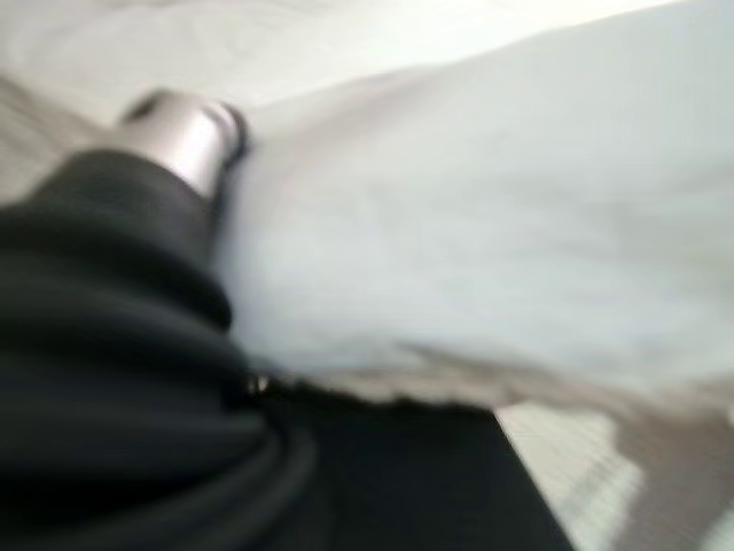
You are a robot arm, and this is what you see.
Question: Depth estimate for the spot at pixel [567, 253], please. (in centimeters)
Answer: 8.5 cm.

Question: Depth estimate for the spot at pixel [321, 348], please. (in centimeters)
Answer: 7.9 cm.

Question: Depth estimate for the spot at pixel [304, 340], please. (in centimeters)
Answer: 8.0 cm.

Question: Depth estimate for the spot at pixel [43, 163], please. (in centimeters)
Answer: 38.9 cm.

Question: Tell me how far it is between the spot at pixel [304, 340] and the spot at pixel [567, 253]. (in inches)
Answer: 2.5 in.

